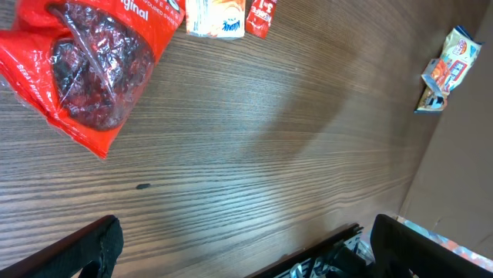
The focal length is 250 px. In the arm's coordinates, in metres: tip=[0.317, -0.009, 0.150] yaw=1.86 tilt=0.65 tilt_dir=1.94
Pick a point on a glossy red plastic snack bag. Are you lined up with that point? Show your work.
Glossy red plastic snack bag: at (260, 15)
Where the gripper would land if lowered straight down: (130, 117)
Error right in the image ≈ 0.140 m
Error up in the image ≈ 0.086 m
Image right, in the arm's axes = (cos(yaw), sin(yaw)) = (cos(1.86), sin(1.86)) = (-0.285, 0.958)
Image up, in the arm's axes = (-sin(yaw), cos(yaw)) = (-0.958, -0.285)
Move = error right * image right + error up * image up = 0.140 * (-0.285, 0.958) + 0.086 * (-0.958, -0.285) = (-0.122, 0.110) m
New position = tip + move = (0.317, -0.009) + (-0.122, 0.110) = (0.195, 0.101) m
Distance to move = sqrt((-0.122)^2 + 0.110^2) = 0.164 m
Lined up (within 0.02 m)? 0.164 >= 0.02, so no
